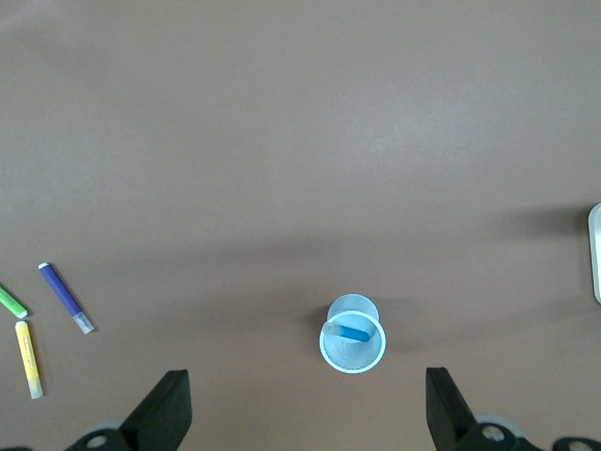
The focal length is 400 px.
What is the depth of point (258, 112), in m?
0.607
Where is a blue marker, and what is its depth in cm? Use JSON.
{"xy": [353, 332], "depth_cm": 60.1}
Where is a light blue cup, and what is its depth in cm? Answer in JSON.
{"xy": [353, 360], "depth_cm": 57.9}
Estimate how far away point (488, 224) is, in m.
0.618
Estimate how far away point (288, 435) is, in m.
0.675
